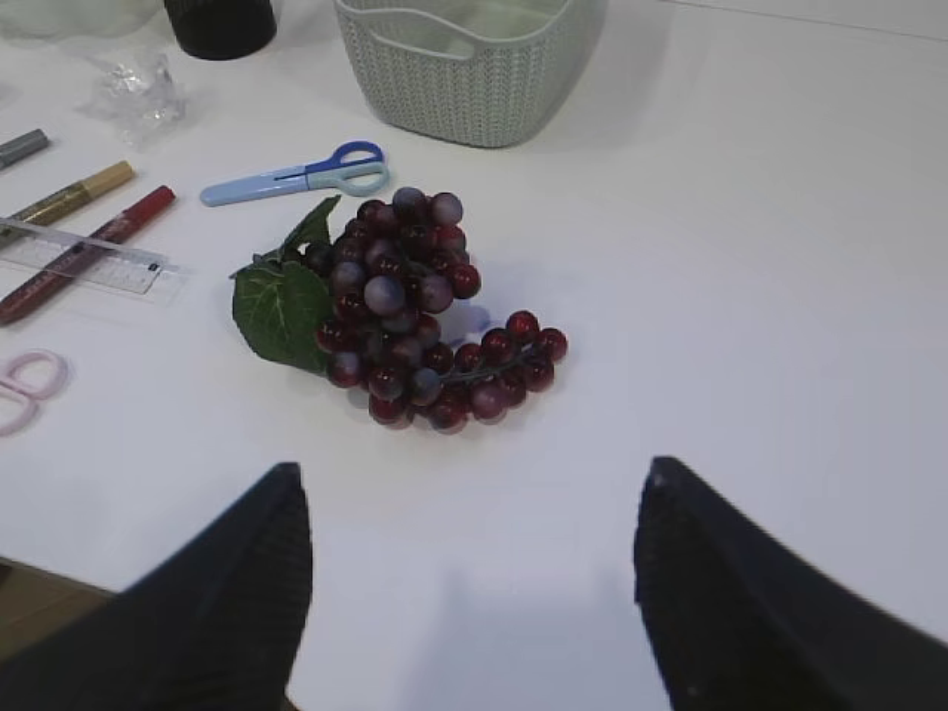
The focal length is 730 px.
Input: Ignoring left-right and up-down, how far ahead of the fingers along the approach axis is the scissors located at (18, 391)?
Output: Roughly 24.6 cm.
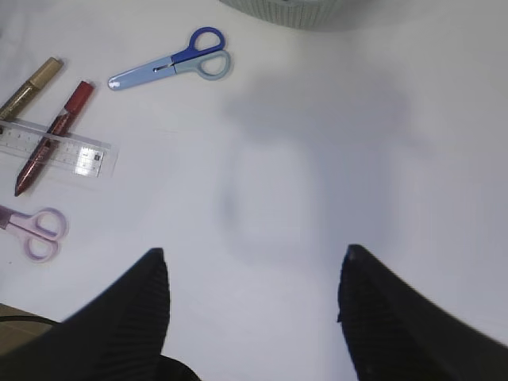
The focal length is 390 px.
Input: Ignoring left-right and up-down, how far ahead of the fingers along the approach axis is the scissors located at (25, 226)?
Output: Roughly 24.0 cm.
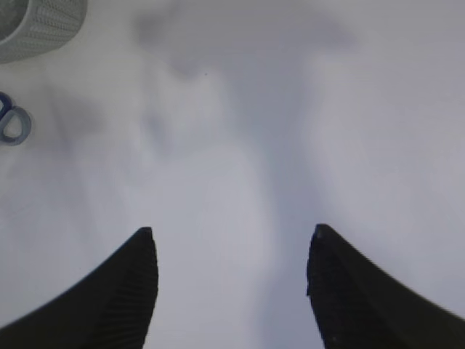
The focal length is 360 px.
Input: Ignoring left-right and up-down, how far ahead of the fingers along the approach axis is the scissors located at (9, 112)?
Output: Roughly 21.0 cm.
